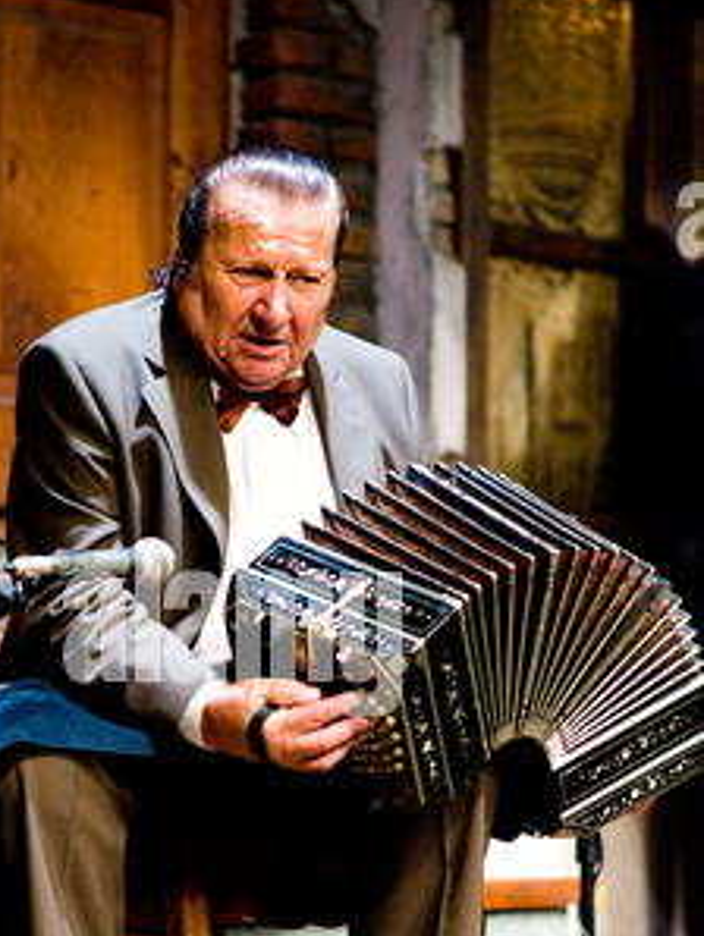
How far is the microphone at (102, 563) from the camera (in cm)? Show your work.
Opposite edges: (6, 565), (174, 566)
Actual size across the line of sight ≈ 16.4 cm
Size in the image = √((174 - 6)² + (566 - 565)²) = 168 px
Focal length ≈ 4070 px
Distance from the camera = focal length · actual size / size in the image = 4070 · 16.4 / 168 = 397.3 cm
